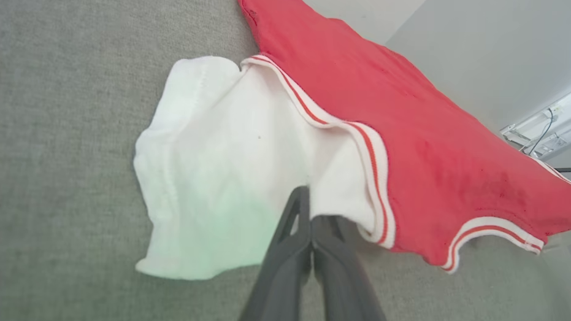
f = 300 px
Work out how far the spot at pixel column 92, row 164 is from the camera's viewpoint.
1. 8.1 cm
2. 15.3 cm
2

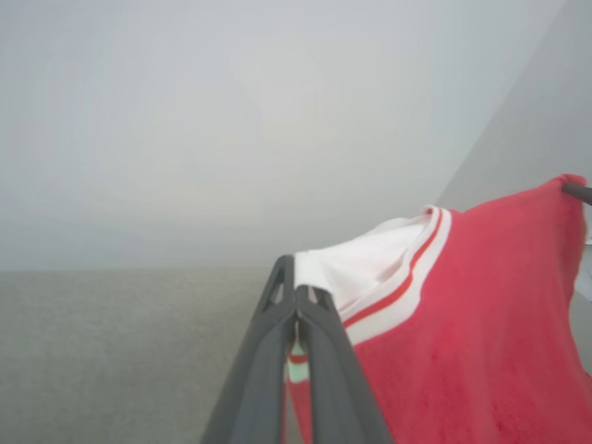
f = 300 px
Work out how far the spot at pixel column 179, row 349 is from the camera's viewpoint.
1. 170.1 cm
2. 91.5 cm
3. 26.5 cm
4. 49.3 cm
3

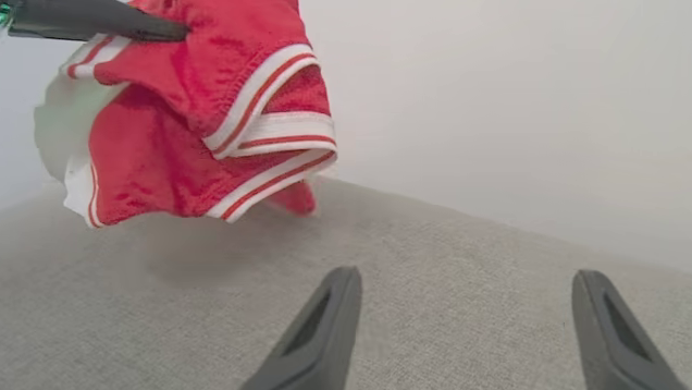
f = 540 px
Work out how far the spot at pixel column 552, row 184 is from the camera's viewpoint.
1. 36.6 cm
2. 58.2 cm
2

